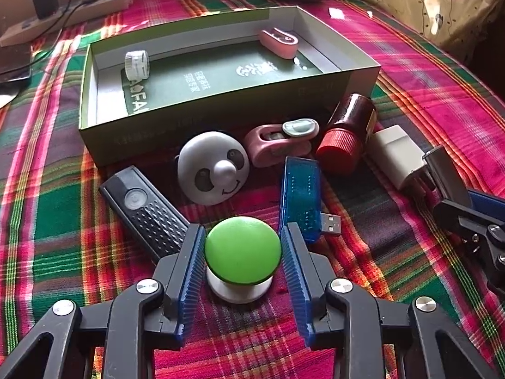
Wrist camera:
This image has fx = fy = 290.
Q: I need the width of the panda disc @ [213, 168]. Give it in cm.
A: About 4.4 cm, judging by the image.
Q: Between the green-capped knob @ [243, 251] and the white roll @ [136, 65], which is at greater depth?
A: The white roll is the more distant one.
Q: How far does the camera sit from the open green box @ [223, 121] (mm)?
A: Somewhere near 198 mm.
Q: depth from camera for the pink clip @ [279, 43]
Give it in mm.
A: Its depth is about 275 mm.
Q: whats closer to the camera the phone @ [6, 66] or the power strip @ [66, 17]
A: Looks like the phone.
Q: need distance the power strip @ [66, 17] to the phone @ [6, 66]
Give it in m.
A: Around 0.166 m, point to point.
